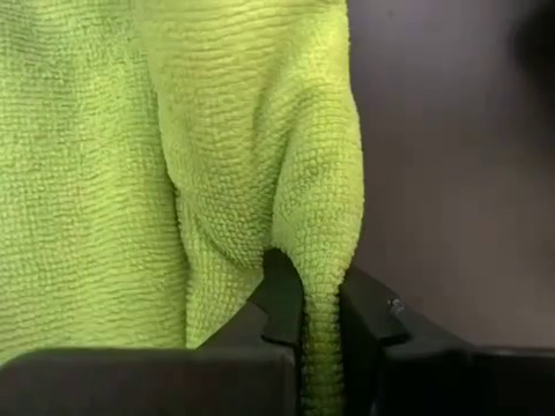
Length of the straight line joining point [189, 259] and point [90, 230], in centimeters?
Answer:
~3.2 cm.
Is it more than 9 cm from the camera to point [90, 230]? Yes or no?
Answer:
Yes.
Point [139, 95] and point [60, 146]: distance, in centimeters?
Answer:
~3.0 cm.
